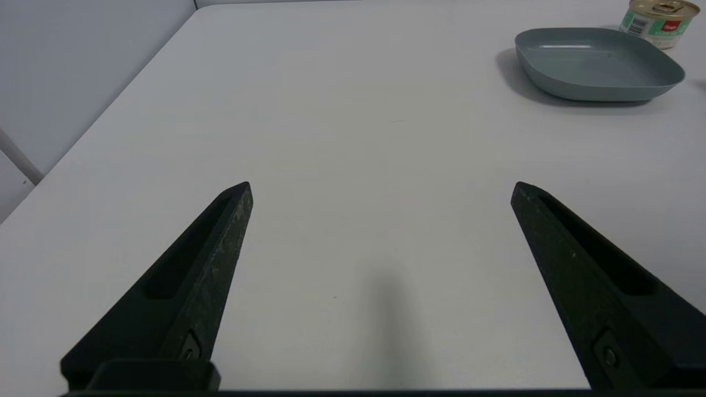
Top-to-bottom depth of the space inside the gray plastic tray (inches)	0.8 inches
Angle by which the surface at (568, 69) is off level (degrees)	1 degree
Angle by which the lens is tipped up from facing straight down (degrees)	45 degrees
